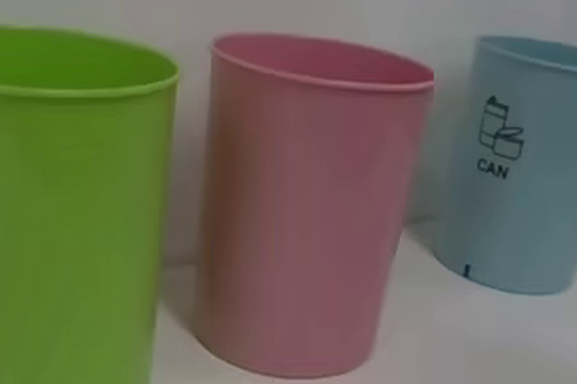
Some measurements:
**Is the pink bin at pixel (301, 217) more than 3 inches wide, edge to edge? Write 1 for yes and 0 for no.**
1

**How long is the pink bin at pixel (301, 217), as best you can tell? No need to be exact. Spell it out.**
ten inches

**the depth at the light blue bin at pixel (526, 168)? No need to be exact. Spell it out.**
twenty-six inches

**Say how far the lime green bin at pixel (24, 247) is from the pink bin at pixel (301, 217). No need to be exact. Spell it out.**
seven inches

